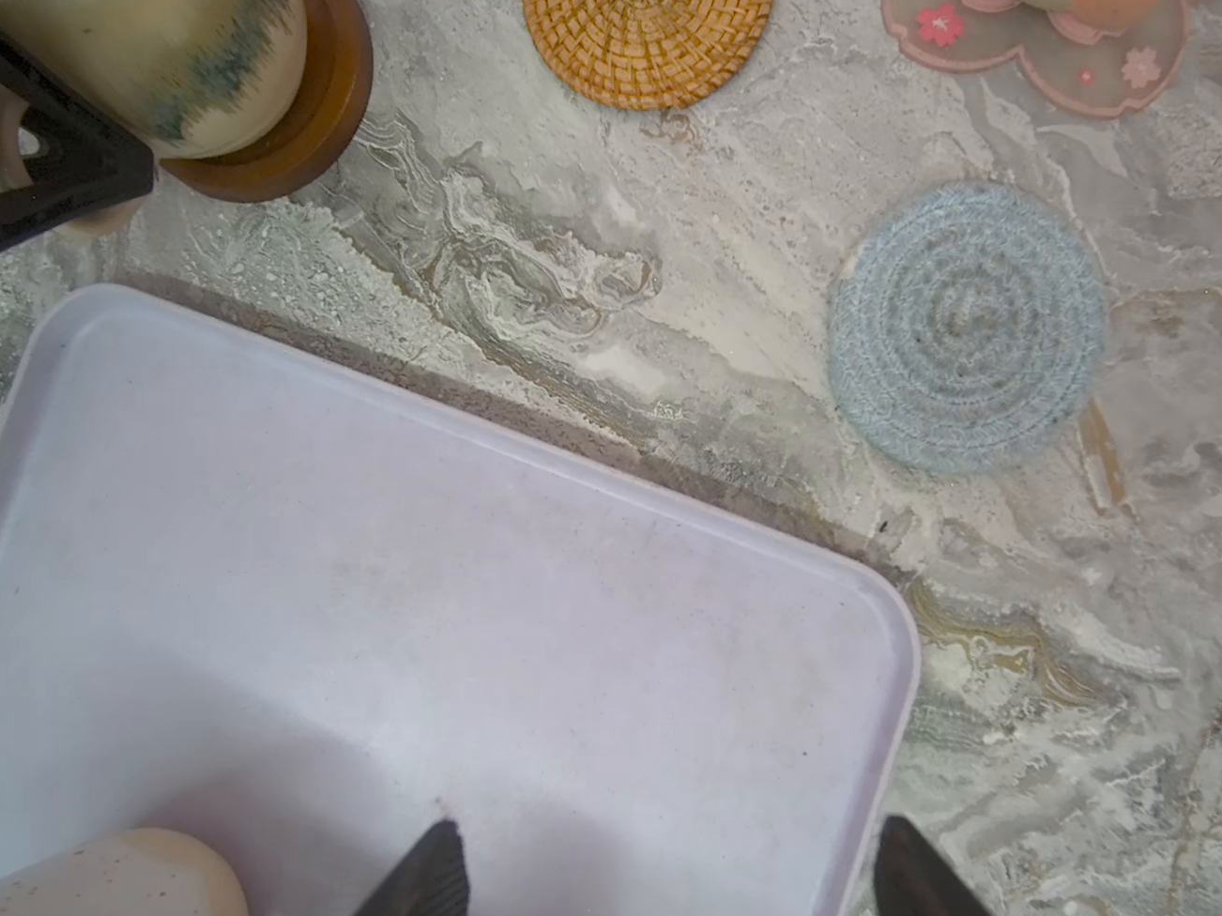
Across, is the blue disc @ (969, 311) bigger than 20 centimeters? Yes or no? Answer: no
